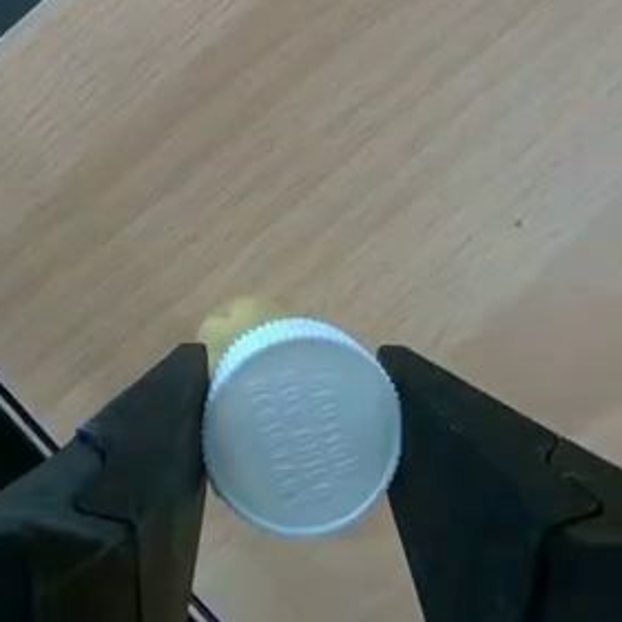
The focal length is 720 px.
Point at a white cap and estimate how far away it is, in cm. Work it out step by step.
Position in the image: (302, 408)
Edges: (302, 319), (302, 536)
Apparent size = 536 − 319 = 217 px
Actual size ≈ 2.7 cm
Depth = focal length × actual size / apparent size = 720 × 2.7 / 217 = 9.0 cm
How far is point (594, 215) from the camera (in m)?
0.15
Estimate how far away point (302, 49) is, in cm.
15.5
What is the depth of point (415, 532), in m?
0.09
